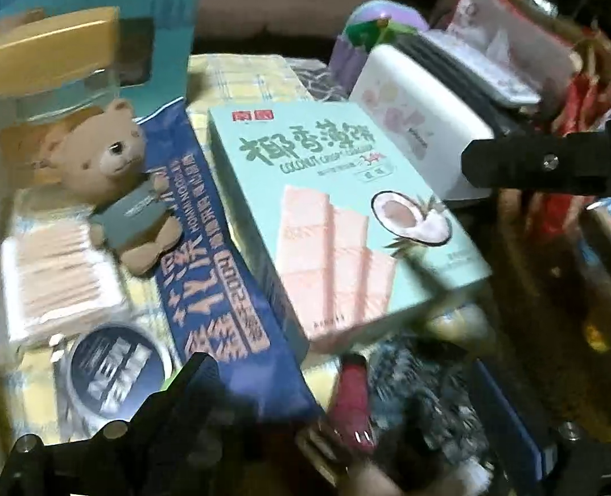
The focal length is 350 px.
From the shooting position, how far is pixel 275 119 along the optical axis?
252 millimetres

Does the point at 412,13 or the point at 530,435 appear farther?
the point at 412,13

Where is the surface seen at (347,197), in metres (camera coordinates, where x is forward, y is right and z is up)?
(0.212, 0.026, 0.031)

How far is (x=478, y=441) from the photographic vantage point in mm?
149

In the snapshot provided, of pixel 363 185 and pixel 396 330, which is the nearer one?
pixel 396 330

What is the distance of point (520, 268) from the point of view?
18.8cm

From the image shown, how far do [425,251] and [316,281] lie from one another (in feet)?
0.24

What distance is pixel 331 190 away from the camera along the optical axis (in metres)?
0.21

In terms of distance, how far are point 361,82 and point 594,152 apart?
0.30 metres

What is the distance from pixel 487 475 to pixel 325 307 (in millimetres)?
132

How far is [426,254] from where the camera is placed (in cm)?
19.7

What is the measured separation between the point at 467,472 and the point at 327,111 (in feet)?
0.91

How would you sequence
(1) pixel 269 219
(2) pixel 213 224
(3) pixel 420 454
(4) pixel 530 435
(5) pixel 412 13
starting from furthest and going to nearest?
(5) pixel 412 13 > (2) pixel 213 224 > (1) pixel 269 219 > (3) pixel 420 454 > (4) pixel 530 435

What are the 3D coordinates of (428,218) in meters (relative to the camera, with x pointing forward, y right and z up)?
(0.219, 0.080, 0.020)

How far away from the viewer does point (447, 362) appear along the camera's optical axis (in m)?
0.17

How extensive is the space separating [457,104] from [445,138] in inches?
1.25

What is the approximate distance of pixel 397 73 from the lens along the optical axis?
0.29 meters

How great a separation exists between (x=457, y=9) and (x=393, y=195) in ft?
1.00

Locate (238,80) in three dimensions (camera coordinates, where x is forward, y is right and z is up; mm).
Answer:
(368, -80, 193)

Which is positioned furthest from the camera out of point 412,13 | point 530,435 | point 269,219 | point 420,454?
point 412,13

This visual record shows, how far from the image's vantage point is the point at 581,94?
0.612 ft

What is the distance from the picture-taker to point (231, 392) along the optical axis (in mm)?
151

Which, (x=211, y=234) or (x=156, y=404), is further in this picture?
(x=211, y=234)
